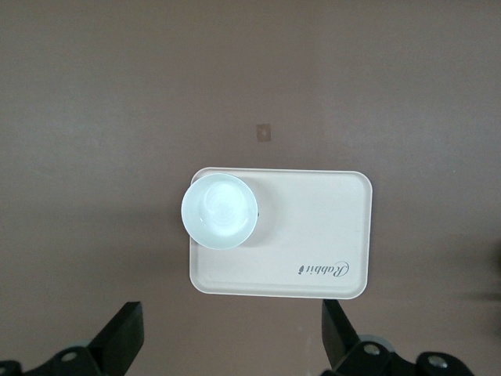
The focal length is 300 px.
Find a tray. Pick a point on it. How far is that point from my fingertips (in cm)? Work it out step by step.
Where the fingertips would meet: pixel (233, 306), depth ≈ 16.4 cm
Tray: pixel (307, 247), depth ≈ 52.2 cm
Forward = object depth − fingertip depth = 52.2 − 16.4 = 35.8 cm
Right of the fingertips ≈ 10.4 cm
Down from the fingertips ≈ 3.4 cm
Total distance = √(forward² + right² + down²) = √(35.8² + 10.4² + 3.4²) = 37.4 cm
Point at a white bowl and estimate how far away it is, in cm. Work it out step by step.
Position in the image: (220, 204)
Opposite edges: (219, 173), (219, 249)
Apparent size = 249 − 173 = 76 px
Physical size ≈ 12.2 cm
Distance from the camera = focal length × physical size ÷ apparent size = 300 × 12.2 ÷ 76 = 48.2 cm
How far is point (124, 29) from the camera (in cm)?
51.0
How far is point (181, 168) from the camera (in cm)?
52.3
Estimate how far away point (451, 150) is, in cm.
50.2
